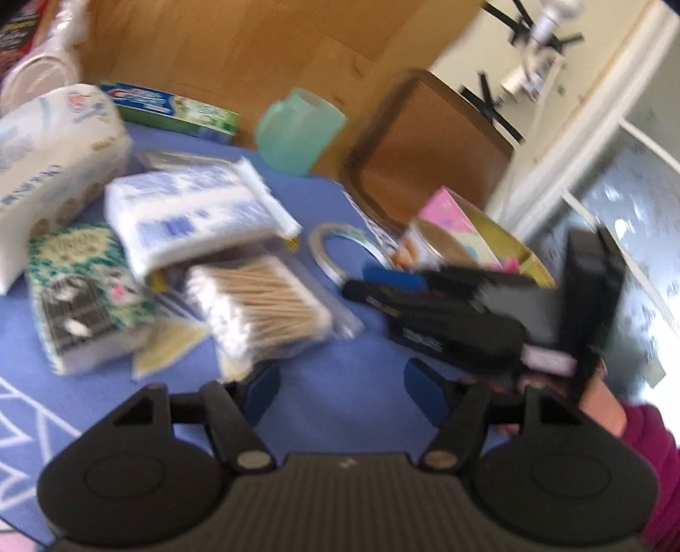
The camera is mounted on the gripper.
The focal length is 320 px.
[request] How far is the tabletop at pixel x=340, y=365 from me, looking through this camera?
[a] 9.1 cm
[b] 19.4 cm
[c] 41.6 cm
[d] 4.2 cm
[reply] [b]
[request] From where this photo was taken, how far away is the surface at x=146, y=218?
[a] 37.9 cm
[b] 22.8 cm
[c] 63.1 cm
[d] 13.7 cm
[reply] [d]
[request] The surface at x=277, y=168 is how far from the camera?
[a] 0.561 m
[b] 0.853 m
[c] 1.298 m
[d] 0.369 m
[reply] [d]
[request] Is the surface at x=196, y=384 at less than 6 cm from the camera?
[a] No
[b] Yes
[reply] [a]
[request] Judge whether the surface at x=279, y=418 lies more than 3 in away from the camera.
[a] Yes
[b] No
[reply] [a]
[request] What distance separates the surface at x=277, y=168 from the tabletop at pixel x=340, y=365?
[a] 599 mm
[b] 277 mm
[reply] [b]
